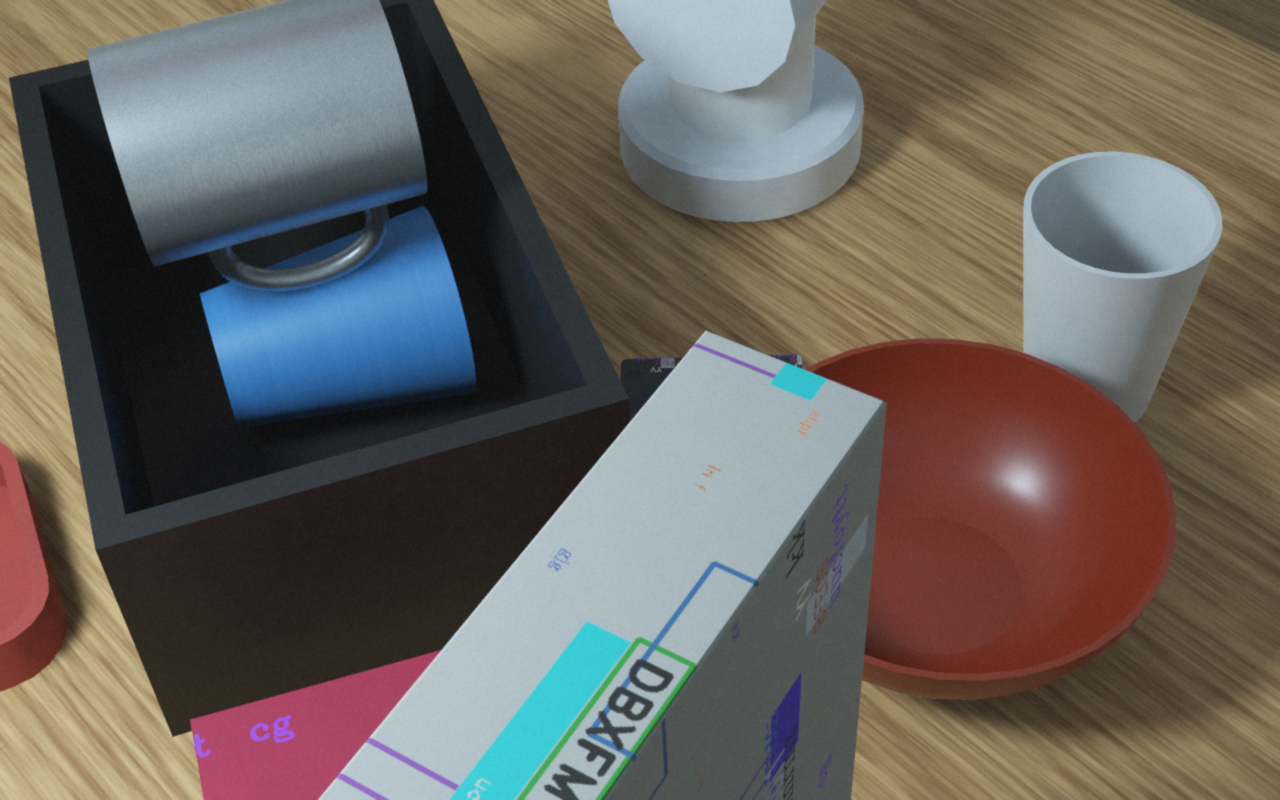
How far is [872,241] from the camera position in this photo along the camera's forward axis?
90.7 cm

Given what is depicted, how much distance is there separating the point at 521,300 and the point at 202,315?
0.652ft

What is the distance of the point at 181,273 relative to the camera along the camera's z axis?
90.6 cm

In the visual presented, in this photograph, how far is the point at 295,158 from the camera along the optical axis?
27.19 inches

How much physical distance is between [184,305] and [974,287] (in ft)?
1.28

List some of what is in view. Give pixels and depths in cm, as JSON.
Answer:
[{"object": "mug", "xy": [262, 132], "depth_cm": 68.3}, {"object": "bowl", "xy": [1002, 519], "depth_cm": 77.2}]

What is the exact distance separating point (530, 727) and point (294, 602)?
329 millimetres

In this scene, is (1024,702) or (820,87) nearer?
(1024,702)

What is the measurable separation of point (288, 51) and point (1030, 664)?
1.236 ft

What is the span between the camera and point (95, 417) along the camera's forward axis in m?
0.68

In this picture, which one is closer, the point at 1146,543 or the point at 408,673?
the point at 408,673

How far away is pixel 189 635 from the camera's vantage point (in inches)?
26.77

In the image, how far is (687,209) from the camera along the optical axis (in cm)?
91.9

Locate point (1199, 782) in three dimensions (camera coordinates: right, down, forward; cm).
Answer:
(21.5, 14.7, 68.7)

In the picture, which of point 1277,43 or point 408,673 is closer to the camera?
point 408,673

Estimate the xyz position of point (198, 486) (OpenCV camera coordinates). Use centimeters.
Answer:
(-19.9, 3.9, 80.7)

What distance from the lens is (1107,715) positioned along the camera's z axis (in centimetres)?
70.9

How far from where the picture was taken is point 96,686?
0.74 meters
